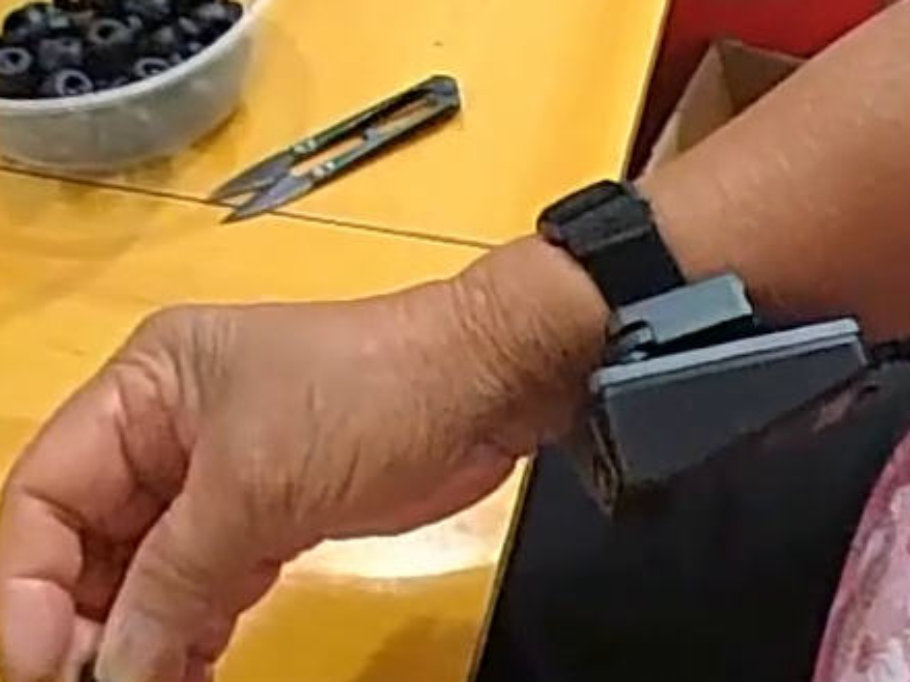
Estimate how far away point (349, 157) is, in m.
0.494
